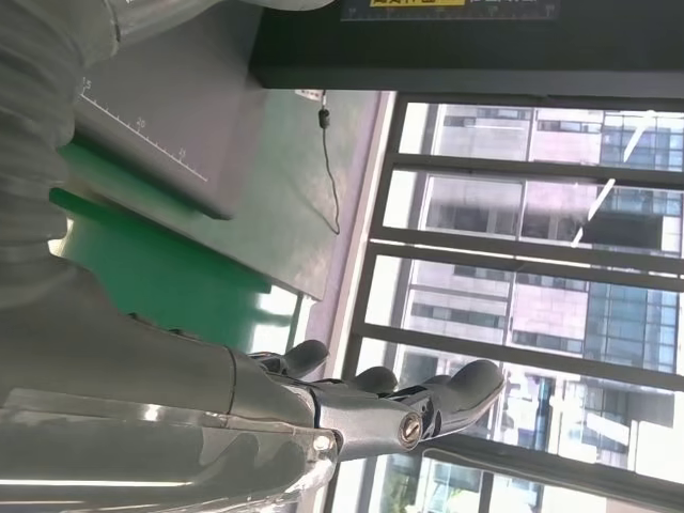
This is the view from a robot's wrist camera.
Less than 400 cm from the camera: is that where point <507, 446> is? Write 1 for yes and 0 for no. 1
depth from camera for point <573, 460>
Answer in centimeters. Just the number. 221.6
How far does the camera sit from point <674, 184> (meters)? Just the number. 2.403
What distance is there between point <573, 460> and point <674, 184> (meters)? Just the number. 1.602
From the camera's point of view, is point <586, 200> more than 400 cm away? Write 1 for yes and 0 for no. 0
